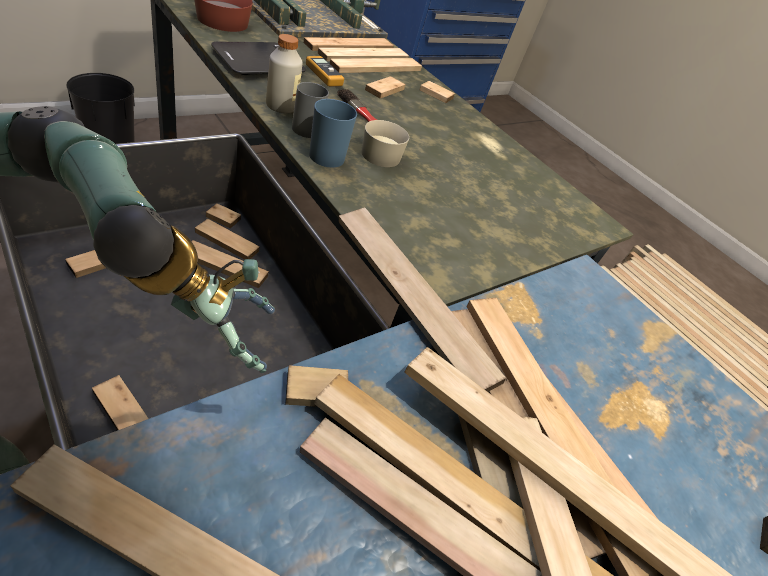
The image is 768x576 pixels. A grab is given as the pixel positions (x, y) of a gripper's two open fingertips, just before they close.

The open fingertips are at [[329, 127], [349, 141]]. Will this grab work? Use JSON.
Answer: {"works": true}

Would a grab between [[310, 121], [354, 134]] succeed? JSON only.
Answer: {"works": true}

